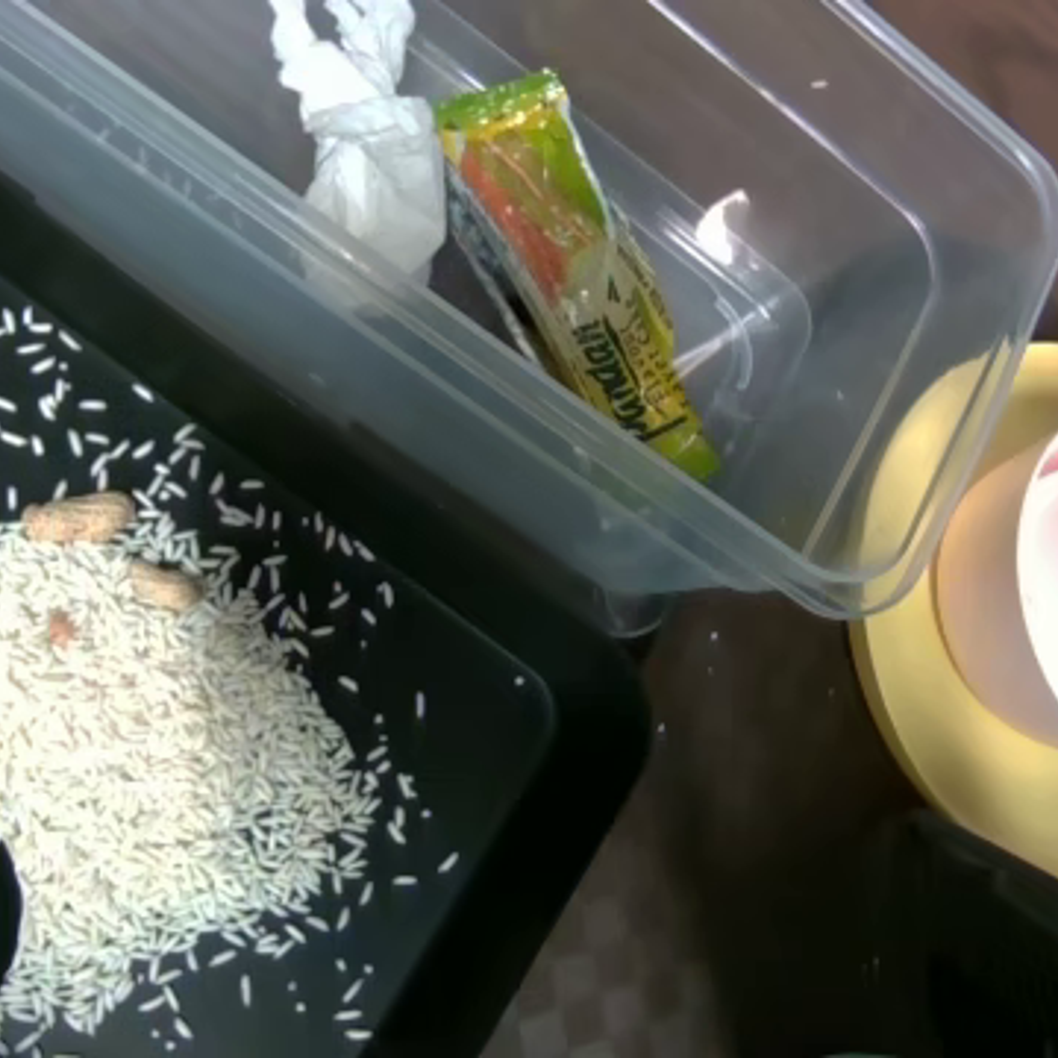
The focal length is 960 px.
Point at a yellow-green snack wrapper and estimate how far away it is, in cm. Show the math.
Pixel: (565, 274)
Endpoints: (509, 321), (644, 256)
Apparent span = √((644 − 509)² + (321 − 256)²) = 150 px
Actual span ≈ 4.5 cm
Distance = focal length × actual span ÷ apparent span = 960 × 4.5 ÷ 150 = 28.8 cm
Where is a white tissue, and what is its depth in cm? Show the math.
Pixel: (377, 189)
Endpoints: (319, 145), (431, 122)
Apparent span = √((431 − 319)² + (145 − 122)²) = 114 px
Actual span ≈ 3.2 cm
Distance = focal length × actual span ÷ apparent span = 960 × 3.2 ÷ 114 = 26.9 cm
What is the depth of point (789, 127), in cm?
25.3
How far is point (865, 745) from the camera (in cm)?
30.6
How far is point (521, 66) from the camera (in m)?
0.29
